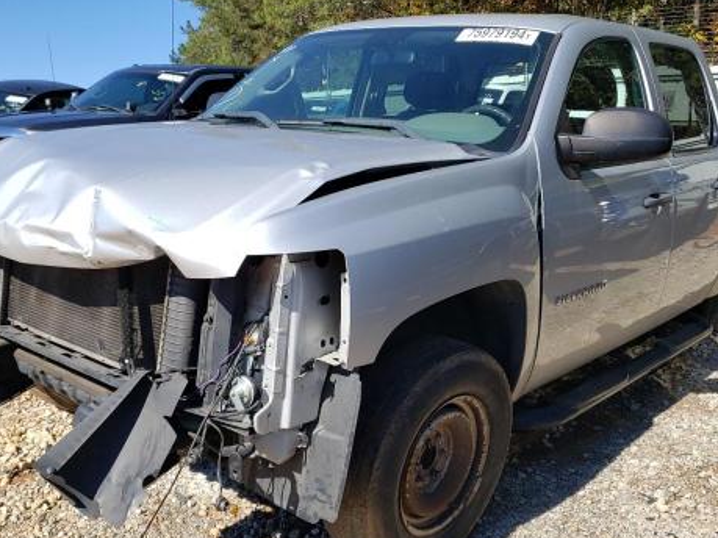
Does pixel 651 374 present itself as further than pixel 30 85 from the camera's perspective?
No

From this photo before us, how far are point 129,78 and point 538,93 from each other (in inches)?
291

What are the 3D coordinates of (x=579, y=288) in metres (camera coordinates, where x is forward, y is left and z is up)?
(3.37, -0.91, -0.08)

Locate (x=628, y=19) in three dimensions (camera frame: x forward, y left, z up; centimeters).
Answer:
(2021, -660, 612)

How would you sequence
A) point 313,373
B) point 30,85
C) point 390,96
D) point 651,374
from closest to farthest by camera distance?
1. point 313,373
2. point 390,96
3. point 651,374
4. point 30,85

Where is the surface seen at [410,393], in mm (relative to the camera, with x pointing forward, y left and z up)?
(2609, -165, -399)

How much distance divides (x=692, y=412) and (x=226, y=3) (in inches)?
1310

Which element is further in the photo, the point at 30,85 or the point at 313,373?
the point at 30,85

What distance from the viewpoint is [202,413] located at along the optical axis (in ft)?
7.82

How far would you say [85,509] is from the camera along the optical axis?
231 cm

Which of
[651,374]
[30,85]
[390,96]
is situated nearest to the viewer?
[390,96]

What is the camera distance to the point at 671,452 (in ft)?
13.5

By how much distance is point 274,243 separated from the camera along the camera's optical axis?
7.25ft

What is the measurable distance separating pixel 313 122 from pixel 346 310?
143 centimetres

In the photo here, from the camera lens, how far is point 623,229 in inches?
140

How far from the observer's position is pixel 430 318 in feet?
9.86

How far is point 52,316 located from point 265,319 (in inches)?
42.4

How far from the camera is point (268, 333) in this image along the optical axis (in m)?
2.35

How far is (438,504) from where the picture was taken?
2979mm

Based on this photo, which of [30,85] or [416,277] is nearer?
[416,277]

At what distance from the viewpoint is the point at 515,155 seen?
10.0 ft

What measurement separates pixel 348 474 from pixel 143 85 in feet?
25.7

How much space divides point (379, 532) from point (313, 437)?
494mm
